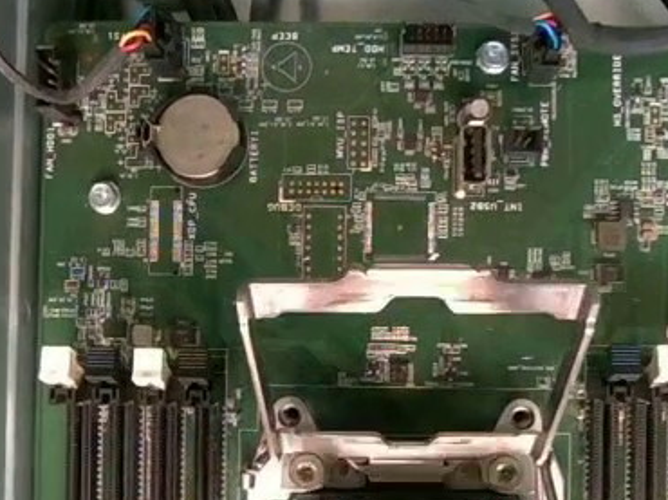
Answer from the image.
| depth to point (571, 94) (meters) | 0.17 |
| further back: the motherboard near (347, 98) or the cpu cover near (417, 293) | motherboard |
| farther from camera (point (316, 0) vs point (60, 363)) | point (316, 0) |
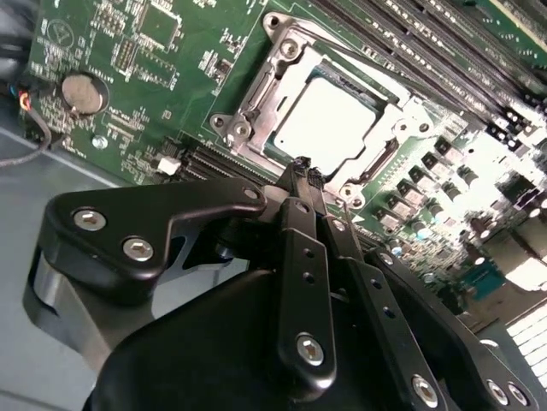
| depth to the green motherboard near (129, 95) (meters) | 0.18 |
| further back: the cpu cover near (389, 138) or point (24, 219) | cpu cover near (389, 138) |
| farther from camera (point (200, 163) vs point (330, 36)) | point (200, 163) |
